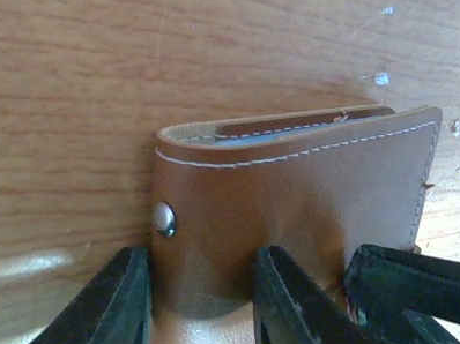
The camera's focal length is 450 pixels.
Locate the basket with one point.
I don't see the basket anywhere in the frame.
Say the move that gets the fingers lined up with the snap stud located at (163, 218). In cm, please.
Slide 0.7 cm left and 1.8 cm up.
